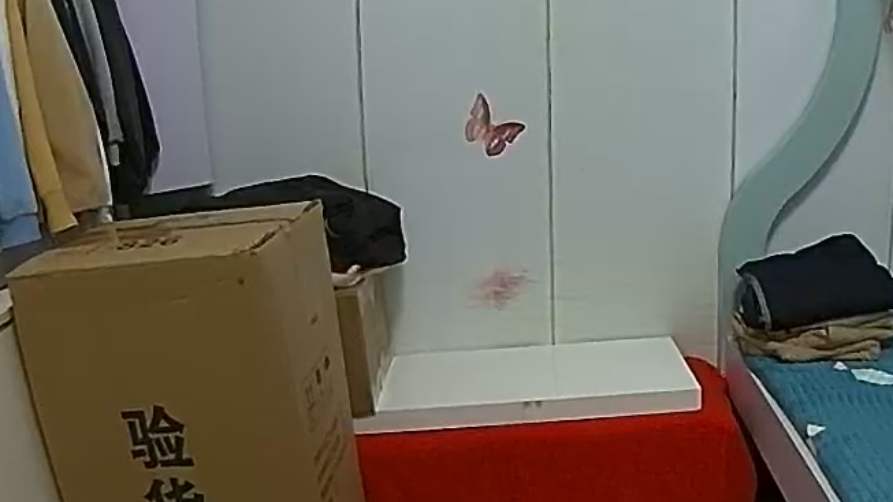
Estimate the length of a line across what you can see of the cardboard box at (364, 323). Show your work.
True size ~ 28.1 cm
Endpoints: (364, 270), (364, 416)
Size in pixels = 416 - 270 = 146 px
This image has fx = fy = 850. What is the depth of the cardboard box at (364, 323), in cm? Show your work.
Distance from the camera = focal length * true size / size in pixels = 850 * 28.1 / 146 = 163.6 cm
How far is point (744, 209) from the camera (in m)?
1.830
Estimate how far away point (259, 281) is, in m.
1.089
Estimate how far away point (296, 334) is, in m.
1.194
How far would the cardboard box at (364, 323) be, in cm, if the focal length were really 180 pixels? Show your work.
Distance from the camera = focal length * true size / size in pixels = 180 * 28.1 / 146 = 34.6 cm
